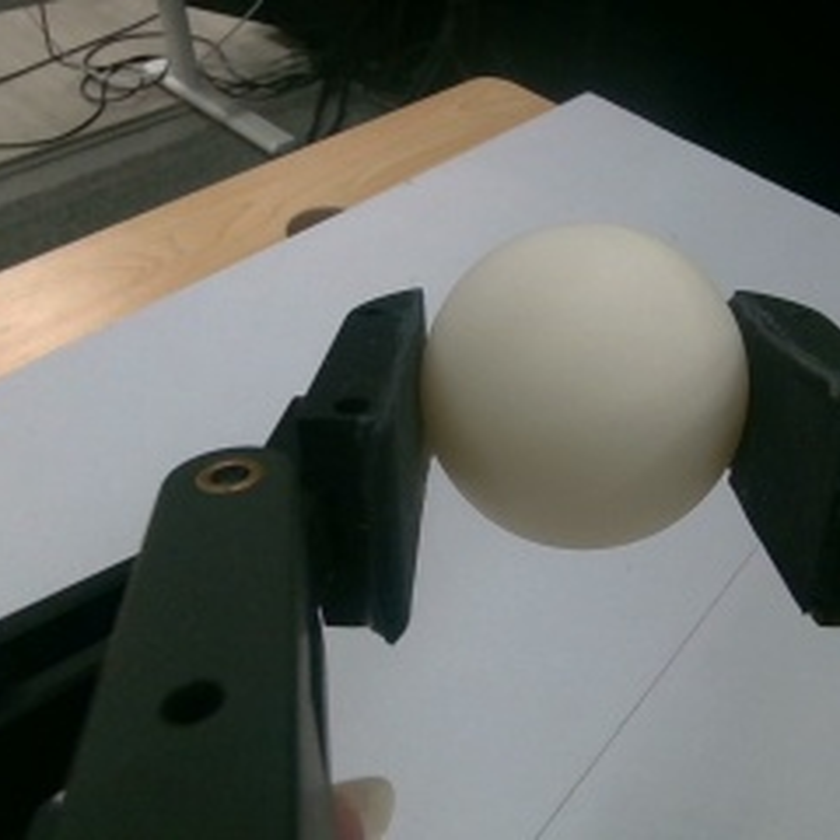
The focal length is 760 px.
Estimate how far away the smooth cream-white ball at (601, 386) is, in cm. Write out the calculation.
Physical size ≈ 4.4 cm
Edges: (425, 386), (747, 386)
Size in pixels = 747 - 425 = 322 px
Distance from the camera = focal length * physical size / size in pixels = 760 * 4.4 / 322 = 10.4 cm
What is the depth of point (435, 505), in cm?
32.0
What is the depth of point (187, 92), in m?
1.86
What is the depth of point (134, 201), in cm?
159.3
